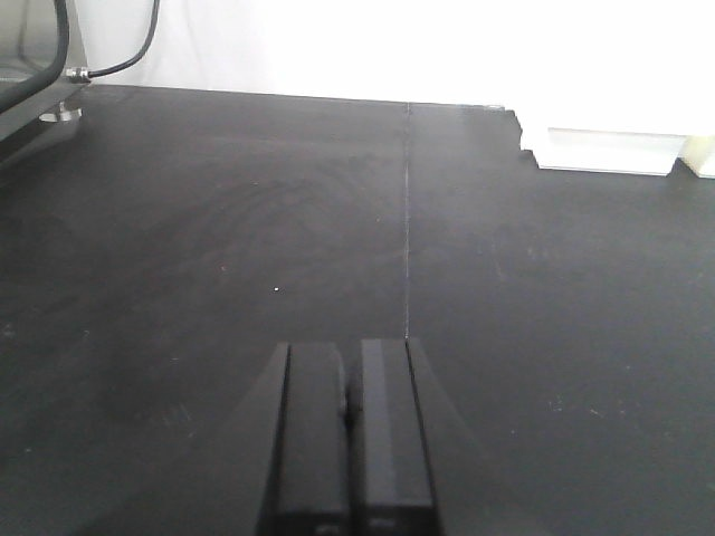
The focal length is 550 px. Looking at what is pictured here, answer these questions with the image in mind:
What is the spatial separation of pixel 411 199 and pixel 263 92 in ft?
1.188

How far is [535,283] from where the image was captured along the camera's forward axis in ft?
1.332

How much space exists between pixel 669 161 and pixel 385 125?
0.309 m

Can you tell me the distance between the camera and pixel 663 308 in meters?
0.385

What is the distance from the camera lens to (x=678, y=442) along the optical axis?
289 millimetres

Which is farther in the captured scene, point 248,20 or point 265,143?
point 248,20

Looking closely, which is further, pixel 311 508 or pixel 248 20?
pixel 248 20

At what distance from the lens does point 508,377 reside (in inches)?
12.77

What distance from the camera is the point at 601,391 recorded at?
1.042 ft

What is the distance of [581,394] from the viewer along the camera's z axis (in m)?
0.315

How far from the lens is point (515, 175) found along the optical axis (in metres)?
0.562

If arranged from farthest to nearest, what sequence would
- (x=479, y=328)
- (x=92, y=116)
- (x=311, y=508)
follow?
(x=92, y=116)
(x=479, y=328)
(x=311, y=508)

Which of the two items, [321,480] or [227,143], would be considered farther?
[227,143]

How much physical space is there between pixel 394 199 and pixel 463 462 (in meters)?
0.444

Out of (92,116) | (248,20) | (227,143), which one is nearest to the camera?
(227,143)

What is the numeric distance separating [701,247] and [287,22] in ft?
1.790

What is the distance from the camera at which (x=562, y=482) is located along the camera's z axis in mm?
267

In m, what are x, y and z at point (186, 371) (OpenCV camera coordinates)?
(-0.093, 0.074, 0.322)

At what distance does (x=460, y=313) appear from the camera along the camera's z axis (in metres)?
0.375

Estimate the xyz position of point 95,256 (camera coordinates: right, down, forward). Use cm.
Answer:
(-19.1, 0.9, 42.0)

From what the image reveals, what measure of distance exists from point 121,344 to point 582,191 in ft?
1.419

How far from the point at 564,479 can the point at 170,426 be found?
0.659 feet

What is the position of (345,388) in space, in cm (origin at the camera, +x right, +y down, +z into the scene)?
(0.0, 2.6, 9.8)
